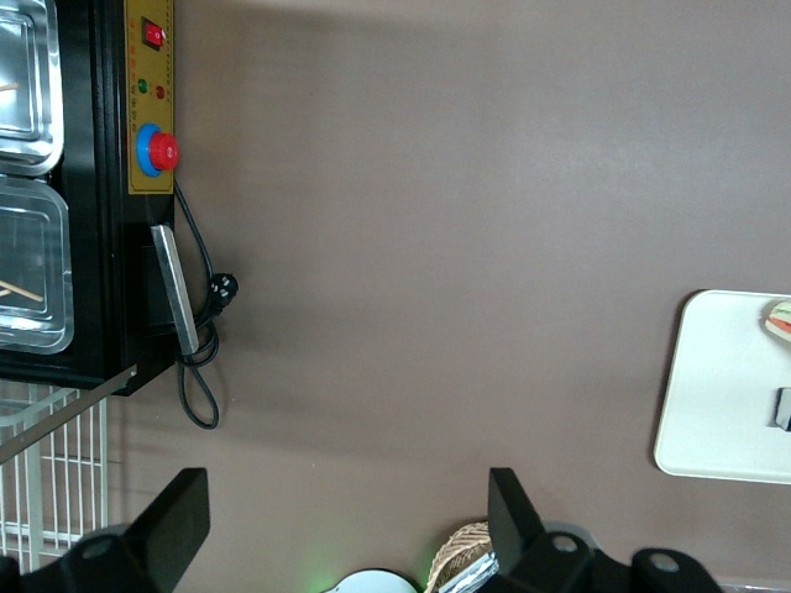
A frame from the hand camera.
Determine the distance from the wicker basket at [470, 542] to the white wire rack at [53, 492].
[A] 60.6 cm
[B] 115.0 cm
A
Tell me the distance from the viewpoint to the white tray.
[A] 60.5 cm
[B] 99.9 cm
A
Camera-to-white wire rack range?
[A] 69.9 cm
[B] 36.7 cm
A
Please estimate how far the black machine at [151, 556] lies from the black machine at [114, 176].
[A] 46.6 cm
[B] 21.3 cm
A
